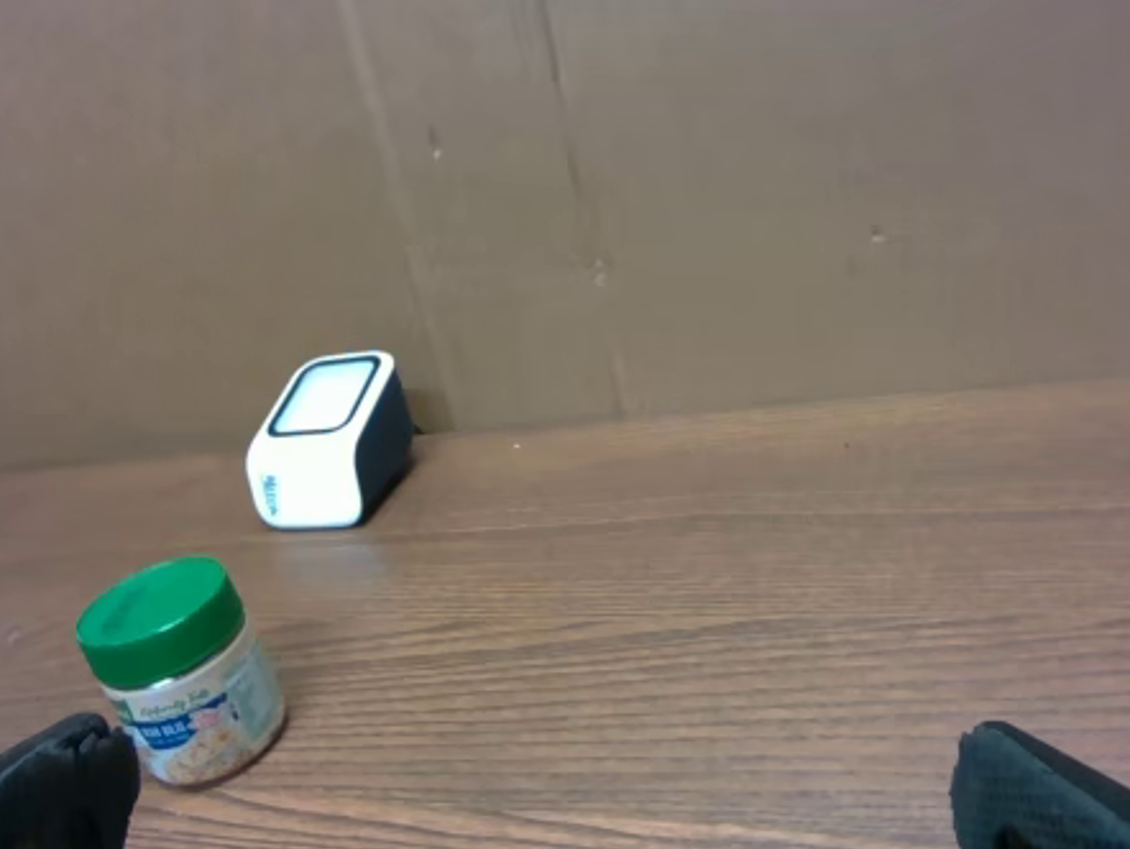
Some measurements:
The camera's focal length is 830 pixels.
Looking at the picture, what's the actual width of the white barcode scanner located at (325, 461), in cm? 11.7
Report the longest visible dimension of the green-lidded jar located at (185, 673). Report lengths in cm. 10.0
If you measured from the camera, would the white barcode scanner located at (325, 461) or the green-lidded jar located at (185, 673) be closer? green-lidded jar
